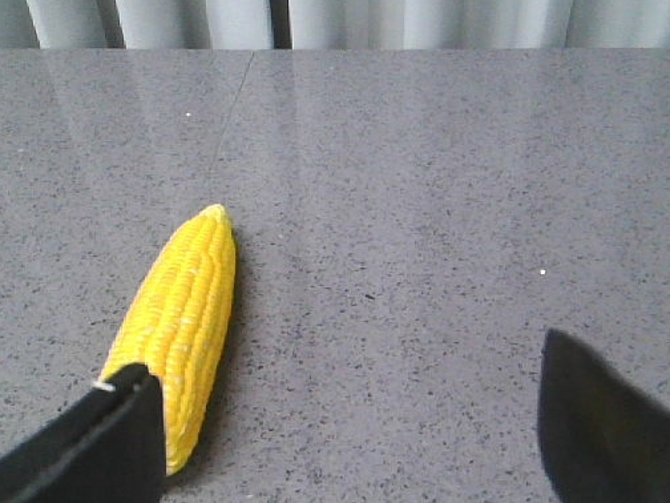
Identify whichever of the point at 338,88 and the point at 83,293 lies farther from the camera. the point at 338,88
Identify whichever of the point at 325,143 and the point at 398,252 lies farther from the camera. the point at 325,143
Identify whichever of the point at 263,406 and the point at 310,117 lies farther from the camera. the point at 310,117
Distance of the point at 331,414 from the lens? ~12.5 in
How far is the point at 310,117 located from the point at 325,143? ~1.7 in
